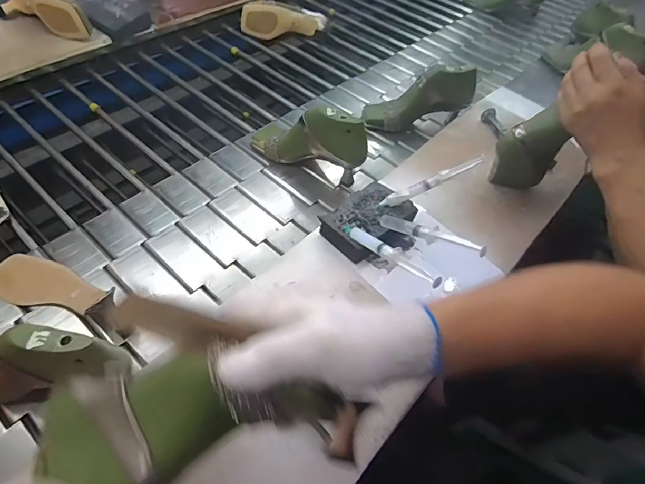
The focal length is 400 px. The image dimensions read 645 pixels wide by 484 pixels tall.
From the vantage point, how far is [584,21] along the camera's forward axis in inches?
43.48

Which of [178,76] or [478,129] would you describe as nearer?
[478,129]

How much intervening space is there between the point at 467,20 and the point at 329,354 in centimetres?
143.5

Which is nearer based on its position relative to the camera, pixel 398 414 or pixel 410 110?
pixel 398 414

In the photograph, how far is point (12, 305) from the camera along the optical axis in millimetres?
529

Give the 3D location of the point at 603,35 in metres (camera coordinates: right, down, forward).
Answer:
(0.641, -0.470, 0.967)

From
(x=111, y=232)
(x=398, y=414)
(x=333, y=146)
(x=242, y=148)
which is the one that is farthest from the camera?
(x=242, y=148)

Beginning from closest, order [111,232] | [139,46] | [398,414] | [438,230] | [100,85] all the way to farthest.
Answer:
[398,414] → [438,230] → [111,232] → [100,85] → [139,46]

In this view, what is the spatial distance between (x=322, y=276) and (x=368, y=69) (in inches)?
27.83

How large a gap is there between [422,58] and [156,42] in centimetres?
69.5

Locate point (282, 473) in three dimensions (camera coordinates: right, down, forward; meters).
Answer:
(-0.041, 0.237, 0.391)

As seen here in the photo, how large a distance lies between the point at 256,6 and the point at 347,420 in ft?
3.473

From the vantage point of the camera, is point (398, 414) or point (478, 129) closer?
point (398, 414)

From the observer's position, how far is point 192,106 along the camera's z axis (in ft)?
2.970

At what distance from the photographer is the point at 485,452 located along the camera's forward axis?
108.5 centimetres

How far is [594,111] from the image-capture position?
526 millimetres

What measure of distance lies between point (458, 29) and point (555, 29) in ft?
1.083

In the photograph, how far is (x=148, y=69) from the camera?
3.118ft

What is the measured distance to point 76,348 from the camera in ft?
1.214

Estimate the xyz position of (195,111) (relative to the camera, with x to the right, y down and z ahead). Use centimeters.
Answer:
(-28.7, -29.1, 90.9)

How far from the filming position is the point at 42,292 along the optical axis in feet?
1.769

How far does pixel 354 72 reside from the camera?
1038 millimetres

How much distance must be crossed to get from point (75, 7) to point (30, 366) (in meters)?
0.781
